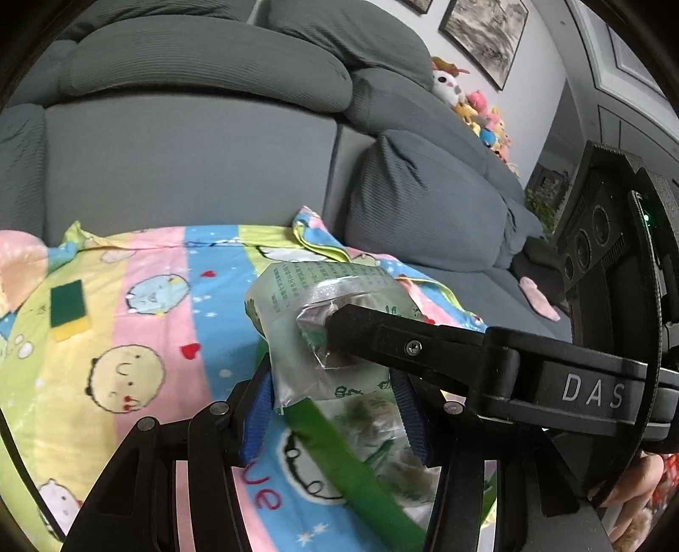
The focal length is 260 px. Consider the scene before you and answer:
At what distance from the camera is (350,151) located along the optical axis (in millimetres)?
636

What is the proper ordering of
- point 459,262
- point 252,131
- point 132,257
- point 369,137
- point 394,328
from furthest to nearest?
point 459,262, point 369,137, point 252,131, point 132,257, point 394,328

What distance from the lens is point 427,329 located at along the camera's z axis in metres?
0.078

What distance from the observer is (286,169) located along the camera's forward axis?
567mm

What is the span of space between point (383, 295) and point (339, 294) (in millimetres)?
23

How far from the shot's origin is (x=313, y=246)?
1.791 feet

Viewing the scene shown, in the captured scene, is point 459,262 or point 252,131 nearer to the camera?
point 252,131

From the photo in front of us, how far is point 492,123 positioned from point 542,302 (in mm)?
901

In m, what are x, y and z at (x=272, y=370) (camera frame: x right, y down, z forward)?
(-0.027, 0.033, 0.103)

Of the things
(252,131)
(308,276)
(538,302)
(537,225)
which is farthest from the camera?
(537,225)

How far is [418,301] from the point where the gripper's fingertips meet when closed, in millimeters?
421

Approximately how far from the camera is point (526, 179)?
154.9cm

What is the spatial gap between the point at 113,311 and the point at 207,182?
1.121 ft

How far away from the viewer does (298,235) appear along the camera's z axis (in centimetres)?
54.1

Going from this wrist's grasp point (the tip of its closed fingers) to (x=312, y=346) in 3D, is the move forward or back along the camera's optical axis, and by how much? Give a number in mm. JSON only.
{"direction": "back", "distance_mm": 27}

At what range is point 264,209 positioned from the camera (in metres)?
0.580

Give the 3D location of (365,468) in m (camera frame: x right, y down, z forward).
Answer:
(0.020, 0.124, 0.152)

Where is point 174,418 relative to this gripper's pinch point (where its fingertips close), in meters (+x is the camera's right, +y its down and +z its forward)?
(-0.159, 0.090, 0.067)

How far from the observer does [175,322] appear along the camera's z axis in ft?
0.963

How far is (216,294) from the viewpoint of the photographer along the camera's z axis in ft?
1.190

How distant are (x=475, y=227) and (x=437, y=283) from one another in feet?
1.073

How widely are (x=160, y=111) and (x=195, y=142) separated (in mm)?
116

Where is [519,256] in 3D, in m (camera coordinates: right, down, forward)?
(0.965, -0.179, 1.135)

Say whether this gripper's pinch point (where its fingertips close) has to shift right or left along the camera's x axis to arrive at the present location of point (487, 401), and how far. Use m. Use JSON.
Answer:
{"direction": "right", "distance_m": 0.029}

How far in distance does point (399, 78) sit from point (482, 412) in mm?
822

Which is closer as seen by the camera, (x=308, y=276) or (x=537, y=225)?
(x=308, y=276)

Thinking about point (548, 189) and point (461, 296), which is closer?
point (461, 296)
